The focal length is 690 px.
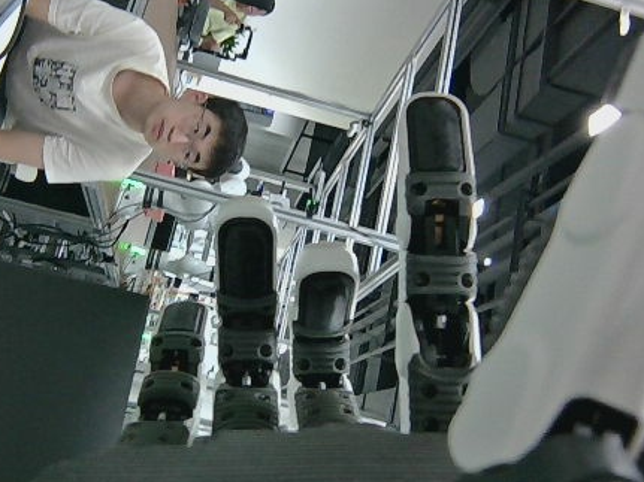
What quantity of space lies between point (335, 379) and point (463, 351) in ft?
0.155

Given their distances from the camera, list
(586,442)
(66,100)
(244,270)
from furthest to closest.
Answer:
(66,100)
(244,270)
(586,442)

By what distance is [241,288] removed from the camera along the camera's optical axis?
0.198 metres

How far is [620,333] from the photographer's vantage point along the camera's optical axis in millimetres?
75

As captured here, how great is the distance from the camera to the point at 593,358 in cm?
7.5

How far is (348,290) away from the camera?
0.209 metres

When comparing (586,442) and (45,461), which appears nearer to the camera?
(586,442)

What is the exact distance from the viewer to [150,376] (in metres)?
0.187

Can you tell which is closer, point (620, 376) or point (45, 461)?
point (620, 376)

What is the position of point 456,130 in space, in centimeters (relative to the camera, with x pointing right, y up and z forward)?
(3.5, 2.9, 18.7)

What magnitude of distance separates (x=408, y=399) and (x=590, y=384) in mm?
102

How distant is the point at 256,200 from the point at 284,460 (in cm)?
11.1

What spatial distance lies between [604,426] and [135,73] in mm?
1443

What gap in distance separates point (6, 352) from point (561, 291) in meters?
0.589

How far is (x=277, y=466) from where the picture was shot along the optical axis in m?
0.093

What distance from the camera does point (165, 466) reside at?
9.1cm

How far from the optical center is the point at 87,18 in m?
1.370

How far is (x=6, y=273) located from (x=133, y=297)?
111mm

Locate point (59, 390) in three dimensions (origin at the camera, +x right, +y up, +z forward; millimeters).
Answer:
(-228, -130, 584)

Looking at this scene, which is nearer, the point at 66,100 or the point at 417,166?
the point at 417,166

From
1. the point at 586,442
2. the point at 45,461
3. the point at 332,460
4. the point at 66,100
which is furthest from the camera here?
the point at 66,100

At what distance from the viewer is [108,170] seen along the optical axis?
1.496m

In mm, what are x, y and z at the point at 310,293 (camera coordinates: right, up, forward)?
(-4, -16, 207)
